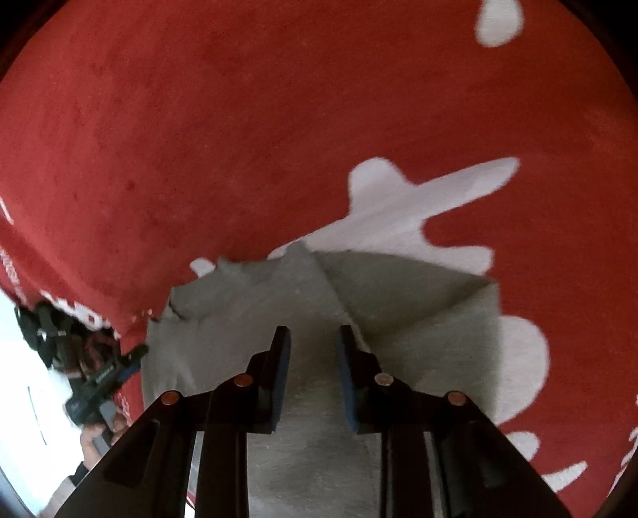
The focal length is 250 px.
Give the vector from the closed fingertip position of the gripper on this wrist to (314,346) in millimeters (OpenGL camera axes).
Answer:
(-1, -9, -12)

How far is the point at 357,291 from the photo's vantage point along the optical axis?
14.3 centimetres

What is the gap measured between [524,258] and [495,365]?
57 mm

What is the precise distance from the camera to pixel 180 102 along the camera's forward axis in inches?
2.50

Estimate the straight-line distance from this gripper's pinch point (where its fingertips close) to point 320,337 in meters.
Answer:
0.013

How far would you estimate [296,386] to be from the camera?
0.138m

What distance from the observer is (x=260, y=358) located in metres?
0.099

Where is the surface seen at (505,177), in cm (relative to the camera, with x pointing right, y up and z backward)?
(10.6, 5.2, -9.8)

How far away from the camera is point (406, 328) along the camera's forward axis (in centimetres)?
11.5

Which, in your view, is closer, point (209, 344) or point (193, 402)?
point (193, 402)

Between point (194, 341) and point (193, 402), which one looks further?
point (194, 341)

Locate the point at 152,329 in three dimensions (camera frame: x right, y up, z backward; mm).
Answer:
(-243, -88, -305)

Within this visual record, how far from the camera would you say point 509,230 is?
0.098 meters

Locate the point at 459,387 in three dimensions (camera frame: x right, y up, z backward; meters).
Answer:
(0.071, -0.057, -0.094)

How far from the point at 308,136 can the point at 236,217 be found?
0.072 metres

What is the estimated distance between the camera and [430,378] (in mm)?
101

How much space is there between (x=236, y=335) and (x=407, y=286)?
135mm

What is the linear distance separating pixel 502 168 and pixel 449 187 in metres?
0.036

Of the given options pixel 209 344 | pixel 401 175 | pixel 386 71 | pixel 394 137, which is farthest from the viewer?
pixel 209 344

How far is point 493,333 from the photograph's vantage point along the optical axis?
0.094 m

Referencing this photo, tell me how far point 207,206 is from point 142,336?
462mm

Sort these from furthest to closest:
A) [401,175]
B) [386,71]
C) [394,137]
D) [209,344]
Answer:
[209,344], [401,175], [394,137], [386,71]

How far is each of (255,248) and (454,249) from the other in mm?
139

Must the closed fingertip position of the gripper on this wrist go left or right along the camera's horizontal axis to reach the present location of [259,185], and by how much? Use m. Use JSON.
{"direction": "left", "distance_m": 0.029}

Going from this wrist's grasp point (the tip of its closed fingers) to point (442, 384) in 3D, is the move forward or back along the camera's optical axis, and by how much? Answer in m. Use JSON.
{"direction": "back", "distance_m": 0.031}

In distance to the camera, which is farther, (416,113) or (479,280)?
(479,280)

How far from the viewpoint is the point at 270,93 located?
0.220ft
